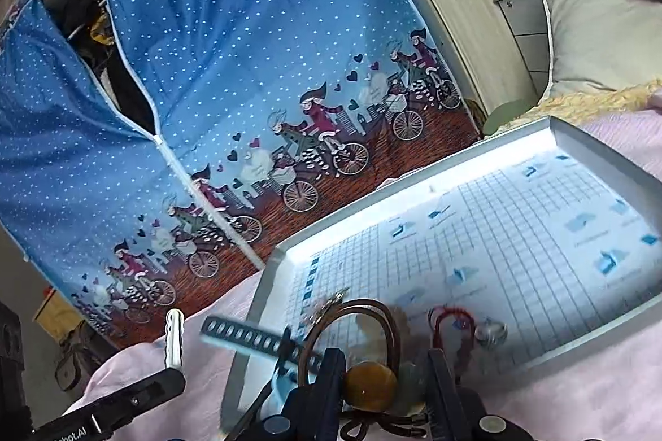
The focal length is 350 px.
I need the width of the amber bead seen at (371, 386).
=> 1.8 cm
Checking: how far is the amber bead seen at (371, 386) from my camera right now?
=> 11.2 cm
